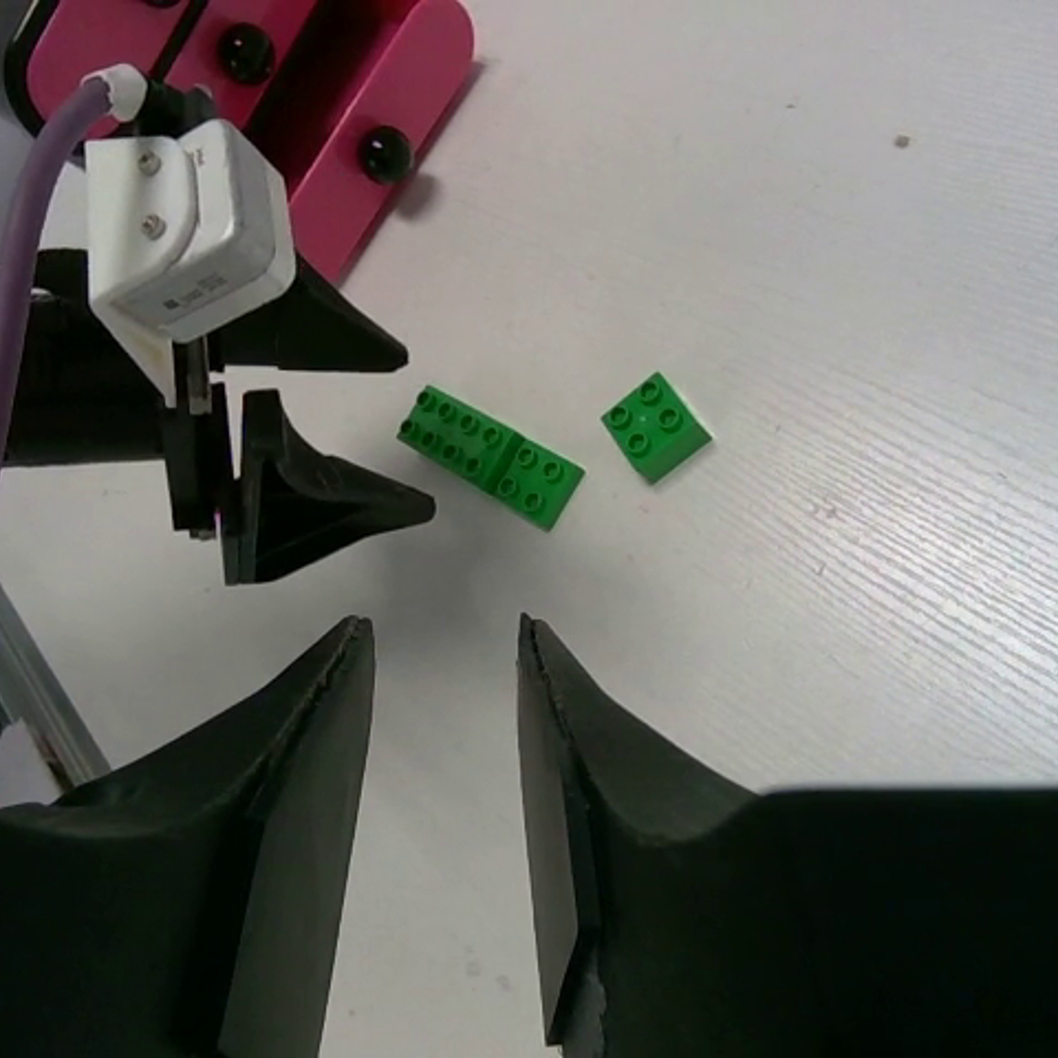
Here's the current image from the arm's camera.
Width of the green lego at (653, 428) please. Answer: Best guess: 3.0 cm.
